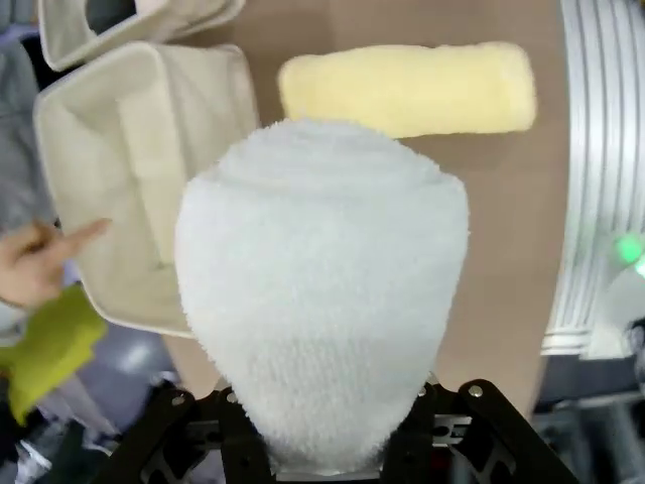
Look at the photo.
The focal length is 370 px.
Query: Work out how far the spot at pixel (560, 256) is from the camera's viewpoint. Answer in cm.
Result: 33.5 cm
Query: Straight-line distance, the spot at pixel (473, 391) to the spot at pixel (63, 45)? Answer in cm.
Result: 51.1 cm
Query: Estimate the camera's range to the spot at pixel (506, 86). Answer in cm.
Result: 23.6 cm
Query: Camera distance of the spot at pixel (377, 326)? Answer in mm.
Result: 77 mm
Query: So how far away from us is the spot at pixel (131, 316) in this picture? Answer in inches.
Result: 15.3 in
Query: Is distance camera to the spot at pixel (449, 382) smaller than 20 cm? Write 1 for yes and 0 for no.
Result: 0
